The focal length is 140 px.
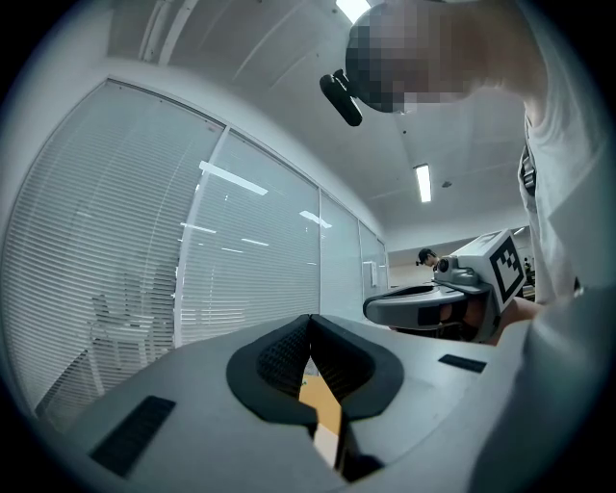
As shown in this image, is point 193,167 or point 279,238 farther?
point 279,238

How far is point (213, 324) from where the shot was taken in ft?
2.130

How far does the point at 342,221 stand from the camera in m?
2.046

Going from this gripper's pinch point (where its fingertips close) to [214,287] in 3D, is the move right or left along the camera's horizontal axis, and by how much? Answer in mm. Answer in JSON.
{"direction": "left", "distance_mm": 527}

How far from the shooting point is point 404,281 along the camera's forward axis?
13.377 ft

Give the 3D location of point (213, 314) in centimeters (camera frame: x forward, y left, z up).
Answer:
(66.4, 51.7, -37.9)

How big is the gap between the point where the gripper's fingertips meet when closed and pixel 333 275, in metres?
1.592

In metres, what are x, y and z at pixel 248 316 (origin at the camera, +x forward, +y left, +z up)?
(0.823, 0.374, -0.450)

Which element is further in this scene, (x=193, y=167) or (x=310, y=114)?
(x=310, y=114)

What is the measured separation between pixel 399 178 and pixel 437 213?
1768 mm

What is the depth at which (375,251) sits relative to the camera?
312.7cm

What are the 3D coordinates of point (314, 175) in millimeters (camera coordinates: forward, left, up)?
(1726, -75, 874)

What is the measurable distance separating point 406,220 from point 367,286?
110.77 inches

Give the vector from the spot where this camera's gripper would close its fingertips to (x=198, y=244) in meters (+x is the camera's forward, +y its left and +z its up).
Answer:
(0.568, 0.600, 0.058)

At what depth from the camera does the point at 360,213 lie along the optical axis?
108.93 inches

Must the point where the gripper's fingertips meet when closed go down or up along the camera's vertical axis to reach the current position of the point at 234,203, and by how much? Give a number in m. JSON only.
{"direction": "up", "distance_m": 0.326}

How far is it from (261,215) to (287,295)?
0.642 m

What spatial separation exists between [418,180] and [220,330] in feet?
10.678

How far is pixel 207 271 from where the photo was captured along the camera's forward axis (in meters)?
0.692

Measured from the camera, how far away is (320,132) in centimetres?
205.2

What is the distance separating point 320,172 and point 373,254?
205.5 centimetres

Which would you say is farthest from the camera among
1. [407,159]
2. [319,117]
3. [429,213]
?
[429,213]

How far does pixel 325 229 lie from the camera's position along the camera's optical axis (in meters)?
1.676

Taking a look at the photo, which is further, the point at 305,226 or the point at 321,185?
the point at 321,185

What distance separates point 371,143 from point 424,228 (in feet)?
9.554

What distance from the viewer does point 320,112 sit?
1.791 meters

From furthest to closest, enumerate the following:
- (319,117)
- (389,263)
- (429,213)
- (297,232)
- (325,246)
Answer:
(389,263) > (429,213) > (319,117) > (325,246) > (297,232)
